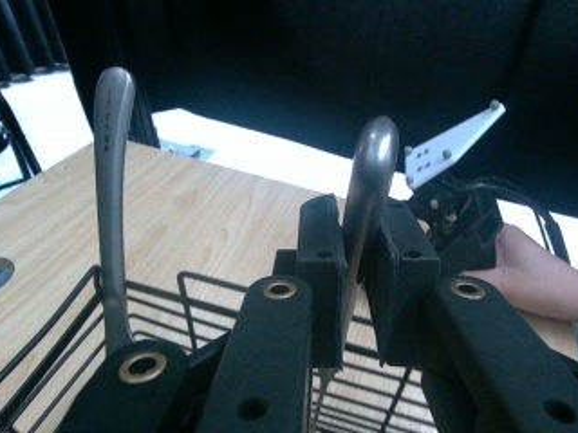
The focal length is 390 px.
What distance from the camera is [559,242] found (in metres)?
0.33

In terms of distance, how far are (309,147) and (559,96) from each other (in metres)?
0.75

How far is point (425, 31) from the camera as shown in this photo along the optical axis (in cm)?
100.4

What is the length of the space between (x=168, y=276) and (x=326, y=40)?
0.99m

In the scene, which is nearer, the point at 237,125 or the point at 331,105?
the point at 331,105

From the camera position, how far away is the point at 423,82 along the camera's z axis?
107.6 cm

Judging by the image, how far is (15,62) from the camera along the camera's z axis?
76.41 inches

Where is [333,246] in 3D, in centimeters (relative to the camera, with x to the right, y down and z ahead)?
(1.0, 0.6, 8.3)

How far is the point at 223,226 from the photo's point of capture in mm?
423

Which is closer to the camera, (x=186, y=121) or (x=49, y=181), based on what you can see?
(x=49, y=181)

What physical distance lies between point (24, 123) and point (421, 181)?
1879mm

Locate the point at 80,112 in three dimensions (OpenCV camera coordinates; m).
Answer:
(-0.927, -0.464, 1.795)

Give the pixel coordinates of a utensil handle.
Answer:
(369, 170)

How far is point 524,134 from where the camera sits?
103.3 cm

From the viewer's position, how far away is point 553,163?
3.439 feet

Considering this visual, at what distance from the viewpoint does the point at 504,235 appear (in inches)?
12.92

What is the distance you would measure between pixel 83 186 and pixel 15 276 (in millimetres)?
137

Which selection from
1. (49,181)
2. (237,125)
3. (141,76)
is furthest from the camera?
(237,125)
